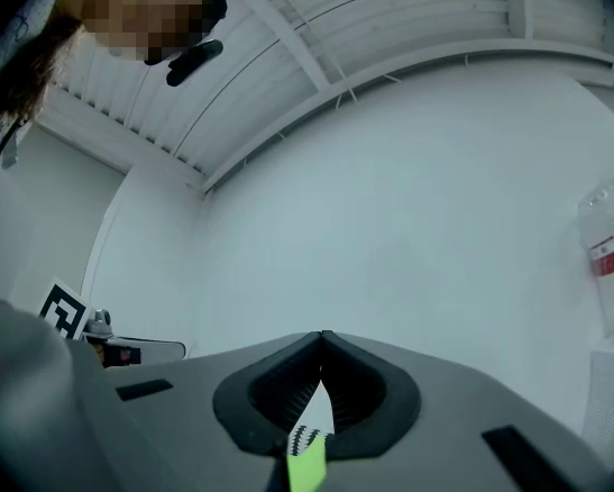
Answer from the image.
As far as I can tell, point (209, 182) is 189.0 cm from the camera.
The z-distance from the camera to point (257, 131) is 150.3 cm.
A string stretched from point (385, 227) to point (209, 182) would measure 209.2 cm.
The estimated distance from point (442, 187) to point (257, 131) is 168.5 cm.
Point (442, 187) is at a depth of 55.1 cm.
Depth-wise, of point (170, 265) and point (396, 267), the nearer is point (396, 267).
